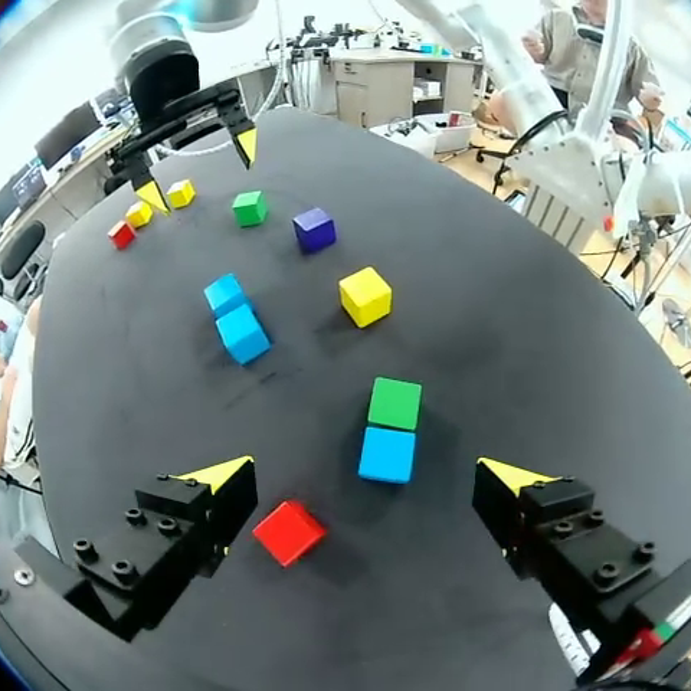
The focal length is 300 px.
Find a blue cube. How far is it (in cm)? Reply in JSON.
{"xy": [386, 461], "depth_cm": 17.1}
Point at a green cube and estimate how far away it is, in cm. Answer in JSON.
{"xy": [393, 403], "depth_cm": 18.7}
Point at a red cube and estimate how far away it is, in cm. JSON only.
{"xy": [290, 531], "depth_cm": 15.1}
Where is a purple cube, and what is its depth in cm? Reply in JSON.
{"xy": [315, 231], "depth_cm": 27.2}
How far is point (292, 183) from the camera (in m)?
0.362
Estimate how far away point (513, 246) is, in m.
0.293
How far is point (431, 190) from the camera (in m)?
0.343
